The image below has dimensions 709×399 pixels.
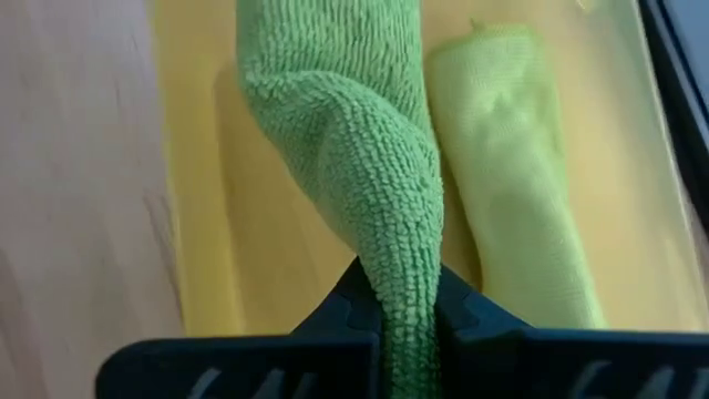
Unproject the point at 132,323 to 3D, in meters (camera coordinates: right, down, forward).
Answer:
(-0.081, 0.043, 0.126)

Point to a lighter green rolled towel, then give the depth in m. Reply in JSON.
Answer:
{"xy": [512, 166], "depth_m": 0.157}

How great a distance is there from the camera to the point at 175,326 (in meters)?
0.130

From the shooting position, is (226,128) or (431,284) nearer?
(431,284)

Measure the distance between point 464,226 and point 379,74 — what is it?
100 millimetres

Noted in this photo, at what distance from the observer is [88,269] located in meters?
0.126

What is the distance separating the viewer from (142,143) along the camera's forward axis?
5.47 inches

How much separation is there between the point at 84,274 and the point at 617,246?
0.255 meters

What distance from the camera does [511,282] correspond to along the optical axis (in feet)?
0.511

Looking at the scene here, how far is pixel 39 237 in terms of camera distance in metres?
0.124

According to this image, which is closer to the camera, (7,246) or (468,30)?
(7,246)

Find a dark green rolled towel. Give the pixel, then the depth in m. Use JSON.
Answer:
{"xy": [345, 123], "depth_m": 0.085}

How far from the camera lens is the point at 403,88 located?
10.0 cm

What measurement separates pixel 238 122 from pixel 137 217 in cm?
5.4

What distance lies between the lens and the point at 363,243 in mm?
79

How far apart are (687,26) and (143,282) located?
33.2 cm

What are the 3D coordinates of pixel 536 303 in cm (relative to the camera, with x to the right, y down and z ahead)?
(7.4, 4.3, 15.1)

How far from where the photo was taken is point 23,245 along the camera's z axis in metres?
0.122

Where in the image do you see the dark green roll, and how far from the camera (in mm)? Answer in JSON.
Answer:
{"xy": [401, 278], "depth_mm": 73}

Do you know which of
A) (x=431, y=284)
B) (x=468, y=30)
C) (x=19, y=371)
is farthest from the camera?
(x=468, y=30)
